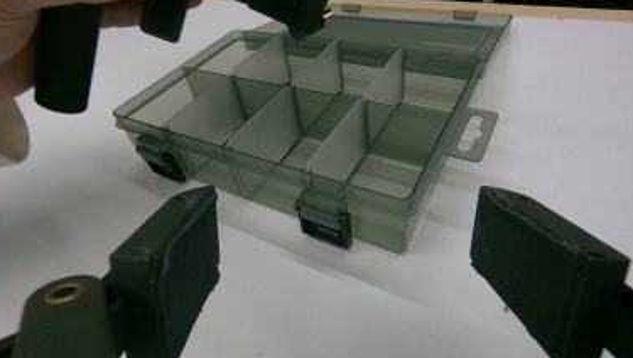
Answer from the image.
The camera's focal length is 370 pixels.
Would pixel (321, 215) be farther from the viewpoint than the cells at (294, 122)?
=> no
